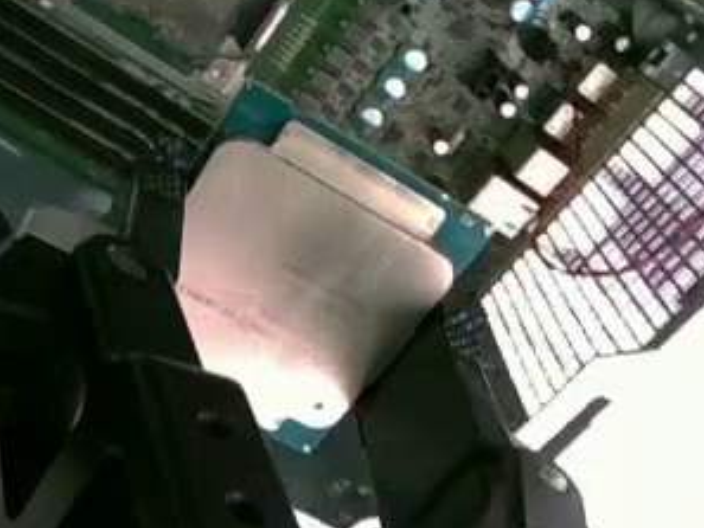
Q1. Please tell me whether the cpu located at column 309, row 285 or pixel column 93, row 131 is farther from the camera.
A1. Pixel column 93, row 131.

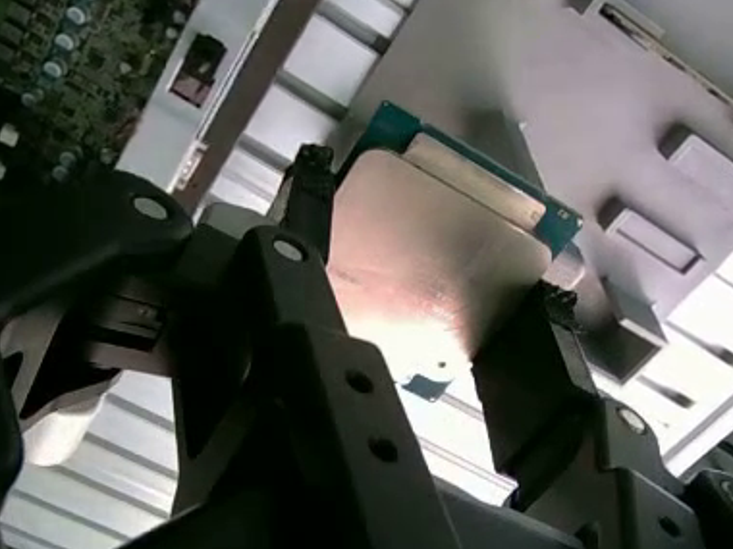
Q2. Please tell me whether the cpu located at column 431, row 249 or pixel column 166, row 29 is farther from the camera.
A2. Pixel column 166, row 29.

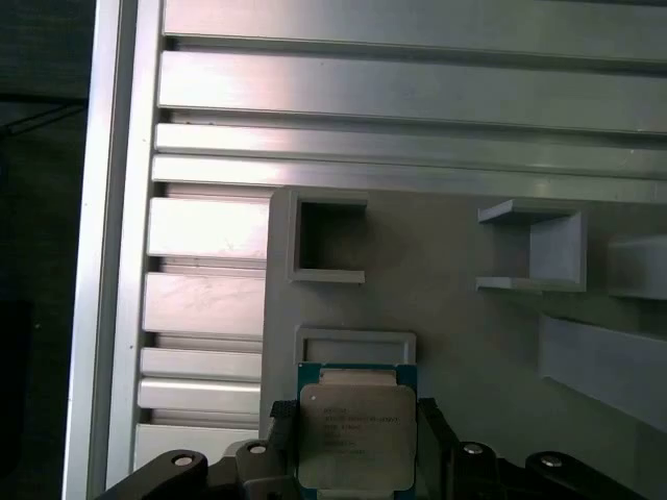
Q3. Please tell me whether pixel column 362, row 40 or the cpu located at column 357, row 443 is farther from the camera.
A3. Pixel column 362, row 40.

